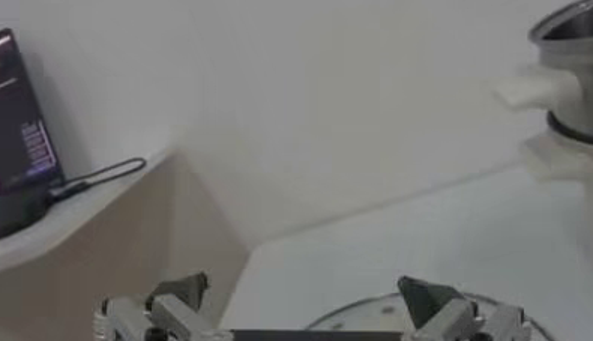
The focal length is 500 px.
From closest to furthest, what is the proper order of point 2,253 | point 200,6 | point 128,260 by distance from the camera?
1. point 2,253
2. point 200,6
3. point 128,260

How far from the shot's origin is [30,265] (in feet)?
3.007

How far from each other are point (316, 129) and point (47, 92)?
455mm

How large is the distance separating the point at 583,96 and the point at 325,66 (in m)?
0.424

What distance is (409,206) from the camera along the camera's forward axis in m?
0.721

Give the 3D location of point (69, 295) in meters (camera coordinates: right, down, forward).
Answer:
(-0.428, 0.235, 0.923)

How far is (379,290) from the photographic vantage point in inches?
21.87

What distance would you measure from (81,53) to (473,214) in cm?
63.6

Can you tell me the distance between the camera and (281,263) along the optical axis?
718 mm

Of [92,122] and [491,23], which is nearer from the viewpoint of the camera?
[491,23]

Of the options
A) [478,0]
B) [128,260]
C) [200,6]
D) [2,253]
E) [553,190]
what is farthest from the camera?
[128,260]

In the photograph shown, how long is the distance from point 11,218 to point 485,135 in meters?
0.626

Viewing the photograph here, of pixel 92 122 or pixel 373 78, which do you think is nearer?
pixel 373 78

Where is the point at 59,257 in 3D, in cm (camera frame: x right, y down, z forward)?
(-43.7, 16.0, 90.0)

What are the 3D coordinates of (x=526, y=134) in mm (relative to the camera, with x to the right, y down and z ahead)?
(321, -51, 695)

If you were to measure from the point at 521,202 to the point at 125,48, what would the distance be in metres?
0.611

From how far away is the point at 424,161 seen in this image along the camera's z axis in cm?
73.5

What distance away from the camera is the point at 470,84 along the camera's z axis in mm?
691

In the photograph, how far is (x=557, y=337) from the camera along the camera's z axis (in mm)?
395

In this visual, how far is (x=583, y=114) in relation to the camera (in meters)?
0.347

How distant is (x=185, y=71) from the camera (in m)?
0.759

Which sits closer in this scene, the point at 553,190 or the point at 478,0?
the point at 553,190

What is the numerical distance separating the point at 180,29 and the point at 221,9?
2.80 inches
